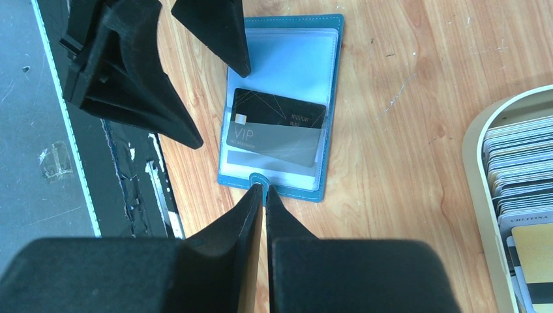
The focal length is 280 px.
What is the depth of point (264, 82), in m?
0.245
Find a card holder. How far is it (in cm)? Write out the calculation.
Location: (293, 42)
Edge pixels: (226, 96), (333, 108)
Apparent span = sqrt((333 - 226)^2 + (108 - 96)^2) = 108 px
Actual span: about 9.8 cm
Depth = focal length * actual span / apparent span = 280 * 9.8 / 108 = 25.4 cm
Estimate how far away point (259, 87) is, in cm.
24.8
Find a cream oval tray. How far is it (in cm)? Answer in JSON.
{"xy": [529, 105], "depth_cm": 16.6}
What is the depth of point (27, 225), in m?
0.387
